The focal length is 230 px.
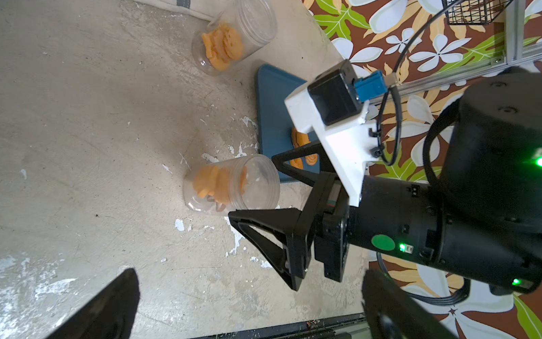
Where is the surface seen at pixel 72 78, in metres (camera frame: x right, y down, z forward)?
(-0.209, -0.090, 0.217)

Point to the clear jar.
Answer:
[230,185]

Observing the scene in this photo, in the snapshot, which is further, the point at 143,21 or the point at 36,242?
the point at 143,21

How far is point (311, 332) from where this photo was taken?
1.656ft

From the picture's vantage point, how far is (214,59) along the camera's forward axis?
32.8 centimetres

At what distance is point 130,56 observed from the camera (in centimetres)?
26.1

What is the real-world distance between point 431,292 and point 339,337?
0.319 metres

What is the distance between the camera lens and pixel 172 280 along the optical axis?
0.287m

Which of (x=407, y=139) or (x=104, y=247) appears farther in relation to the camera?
(x=407, y=139)

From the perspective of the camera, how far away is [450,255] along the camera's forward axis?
16.0cm

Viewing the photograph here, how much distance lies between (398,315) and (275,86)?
0.441 metres

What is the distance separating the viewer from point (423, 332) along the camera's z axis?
7.1 centimetres

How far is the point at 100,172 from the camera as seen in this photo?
0.233 m

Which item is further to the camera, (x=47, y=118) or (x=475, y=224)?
(x=47, y=118)

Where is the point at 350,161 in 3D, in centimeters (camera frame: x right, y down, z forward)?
(5.7, -0.6, 17.3)

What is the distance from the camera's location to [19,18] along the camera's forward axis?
18.8 centimetres

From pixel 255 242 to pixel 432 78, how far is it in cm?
91.5

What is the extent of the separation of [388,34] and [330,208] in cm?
72.2
